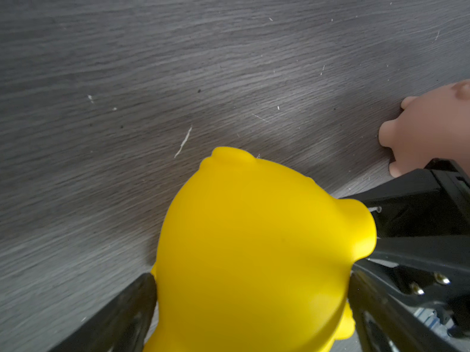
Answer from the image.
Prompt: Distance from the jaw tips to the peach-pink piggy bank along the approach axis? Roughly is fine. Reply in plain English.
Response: Approx. 4in.

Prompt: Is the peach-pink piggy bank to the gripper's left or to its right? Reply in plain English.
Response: Should be right.

